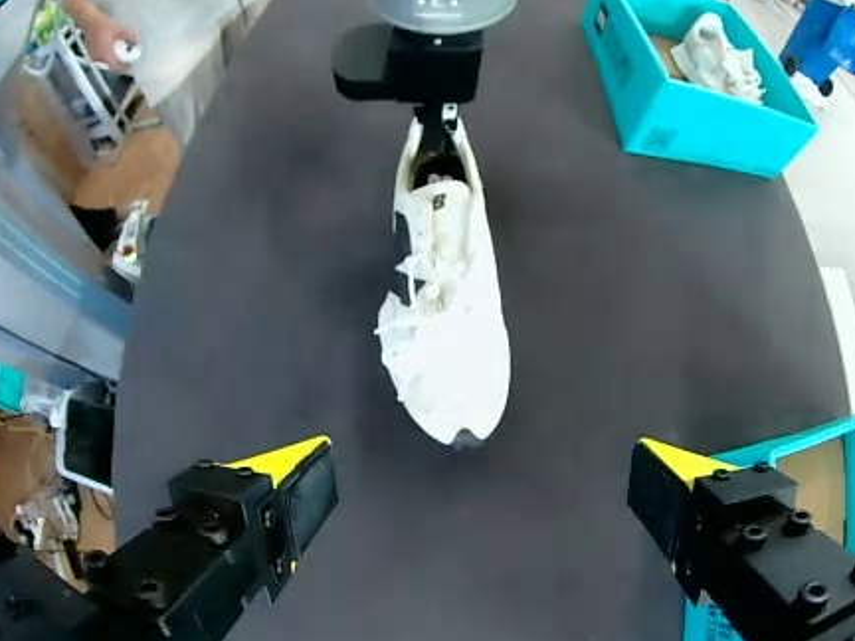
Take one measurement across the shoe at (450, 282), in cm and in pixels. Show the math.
Physical size ~ 9.2 cm
Endpoints: (388, 292), (495, 275)
Size in pixels = sqrt((495 - 388)**2 + (292 - 275)**2) = 108 px
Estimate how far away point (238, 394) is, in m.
0.367
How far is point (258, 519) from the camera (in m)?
0.064
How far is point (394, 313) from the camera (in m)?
0.344
